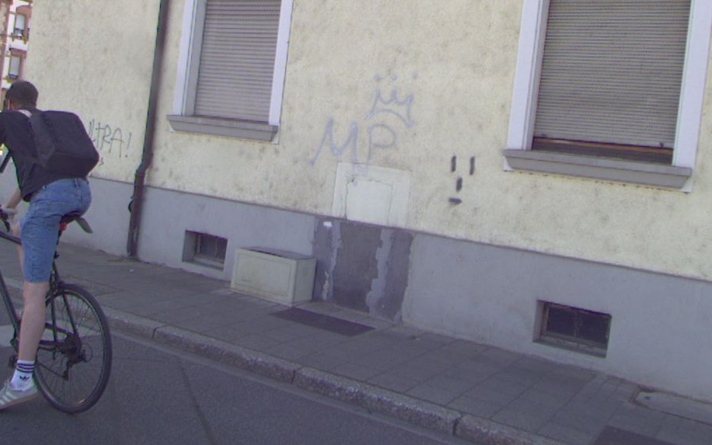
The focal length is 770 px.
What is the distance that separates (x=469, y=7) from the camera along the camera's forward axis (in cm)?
700

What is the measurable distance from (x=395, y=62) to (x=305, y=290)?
2315 mm

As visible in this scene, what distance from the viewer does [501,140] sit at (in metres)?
6.93

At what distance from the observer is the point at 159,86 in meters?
8.84

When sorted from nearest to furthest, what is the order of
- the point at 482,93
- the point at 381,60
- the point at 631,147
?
the point at 631,147, the point at 482,93, the point at 381,60

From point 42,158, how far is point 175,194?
4.57m

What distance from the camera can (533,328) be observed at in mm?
6713

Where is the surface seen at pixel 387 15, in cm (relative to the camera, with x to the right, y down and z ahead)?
(31, -196, 742)

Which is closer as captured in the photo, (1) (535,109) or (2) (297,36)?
(1) (535,109)

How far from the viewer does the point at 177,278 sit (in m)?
8.19

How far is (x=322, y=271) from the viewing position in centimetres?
773

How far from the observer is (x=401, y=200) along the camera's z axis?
292 inches

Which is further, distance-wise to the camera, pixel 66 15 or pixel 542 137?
pixel 66 15

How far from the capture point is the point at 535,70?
6.78m

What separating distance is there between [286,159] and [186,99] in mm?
1592

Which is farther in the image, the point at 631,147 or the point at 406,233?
the point at 406,233

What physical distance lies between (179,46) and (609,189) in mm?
5027

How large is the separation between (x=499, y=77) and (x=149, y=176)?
4.33 meters

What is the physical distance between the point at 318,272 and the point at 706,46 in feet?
13.1

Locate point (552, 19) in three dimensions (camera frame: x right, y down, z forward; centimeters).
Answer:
(176, -176, 686)

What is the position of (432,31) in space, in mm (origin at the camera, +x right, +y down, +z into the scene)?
(726, -1746, 7204)

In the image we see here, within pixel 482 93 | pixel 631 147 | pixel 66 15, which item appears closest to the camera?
pixel 631 147

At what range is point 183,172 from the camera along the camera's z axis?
8.71m
